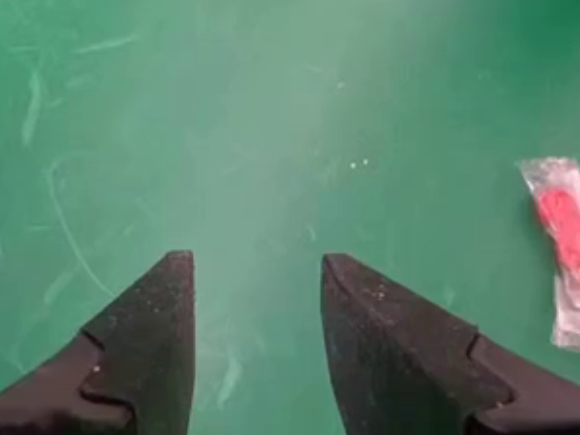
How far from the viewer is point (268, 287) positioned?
0.940ft

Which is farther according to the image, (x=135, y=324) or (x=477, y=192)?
(x=477, y=192)

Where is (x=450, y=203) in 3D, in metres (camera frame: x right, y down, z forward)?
(0.079, -0.008, 0.332)

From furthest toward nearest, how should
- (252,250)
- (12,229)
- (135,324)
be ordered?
1. (252,250)
2. (12,229)
3. (135,324)

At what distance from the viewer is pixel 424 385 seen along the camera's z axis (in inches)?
2.81

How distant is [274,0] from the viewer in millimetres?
329

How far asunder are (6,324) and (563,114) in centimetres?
31.3

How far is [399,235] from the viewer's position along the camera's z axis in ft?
1.041

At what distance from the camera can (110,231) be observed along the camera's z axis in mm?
267

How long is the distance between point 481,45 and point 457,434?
338 mm

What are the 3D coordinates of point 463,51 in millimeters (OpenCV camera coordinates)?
(96, -93, 364)

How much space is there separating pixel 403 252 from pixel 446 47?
124 millimetres

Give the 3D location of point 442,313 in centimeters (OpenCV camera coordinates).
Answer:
(1.9, 1.2, 8.6)

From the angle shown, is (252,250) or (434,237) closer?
(252,250)

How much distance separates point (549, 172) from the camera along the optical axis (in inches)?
14.13

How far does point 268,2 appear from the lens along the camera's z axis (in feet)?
1.073

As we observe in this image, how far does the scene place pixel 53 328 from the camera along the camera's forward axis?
249mm

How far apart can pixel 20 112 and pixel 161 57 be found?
0.072m

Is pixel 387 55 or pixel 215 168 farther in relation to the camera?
pixel 387 55

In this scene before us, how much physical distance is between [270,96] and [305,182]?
47mm

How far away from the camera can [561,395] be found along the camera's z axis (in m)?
0.067

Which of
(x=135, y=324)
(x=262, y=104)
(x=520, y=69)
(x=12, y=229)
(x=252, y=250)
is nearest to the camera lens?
(x=135, y=324)

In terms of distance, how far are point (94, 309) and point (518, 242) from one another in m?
0.214
